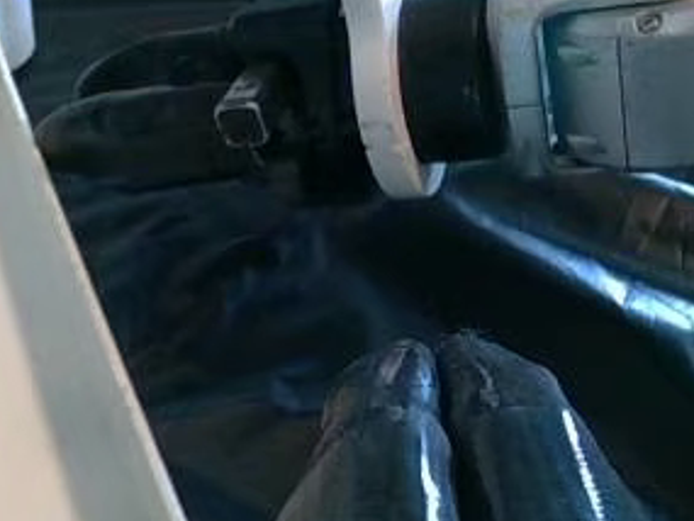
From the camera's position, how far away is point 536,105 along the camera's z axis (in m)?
0.254

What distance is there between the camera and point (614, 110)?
0.808 ft

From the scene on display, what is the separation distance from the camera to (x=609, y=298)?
11.43 inches

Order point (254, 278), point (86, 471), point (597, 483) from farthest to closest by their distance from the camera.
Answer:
point (254, 278) > point (86, 471) > point (597, 483)

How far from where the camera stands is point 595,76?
24.5cm

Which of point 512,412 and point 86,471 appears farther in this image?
point 86,471

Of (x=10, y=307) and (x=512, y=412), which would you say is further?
(x=10, y=307)

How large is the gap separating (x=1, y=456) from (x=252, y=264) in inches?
3.94

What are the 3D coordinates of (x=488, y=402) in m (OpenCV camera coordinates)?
(0.012, 0.012, 0.081)

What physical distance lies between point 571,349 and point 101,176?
14.4 centimetres

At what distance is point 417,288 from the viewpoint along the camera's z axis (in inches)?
11.57

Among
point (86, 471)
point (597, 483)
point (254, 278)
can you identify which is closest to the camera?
point (597, 483)

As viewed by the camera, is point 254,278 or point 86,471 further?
point 254,278

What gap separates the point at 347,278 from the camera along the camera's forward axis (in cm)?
29.5

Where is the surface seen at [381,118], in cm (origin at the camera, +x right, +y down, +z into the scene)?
(0.9, -3.6, 25.4)

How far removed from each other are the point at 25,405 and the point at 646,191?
214mm

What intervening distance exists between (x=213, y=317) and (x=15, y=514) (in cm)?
8.8

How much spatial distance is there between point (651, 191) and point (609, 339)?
0.074 metres

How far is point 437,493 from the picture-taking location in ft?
0.226

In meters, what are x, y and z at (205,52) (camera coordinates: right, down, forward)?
(-0.040, -0.059, 0.284)

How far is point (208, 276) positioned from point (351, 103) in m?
0.067

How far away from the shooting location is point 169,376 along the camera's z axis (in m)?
0.261

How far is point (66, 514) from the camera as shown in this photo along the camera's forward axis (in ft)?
0.673
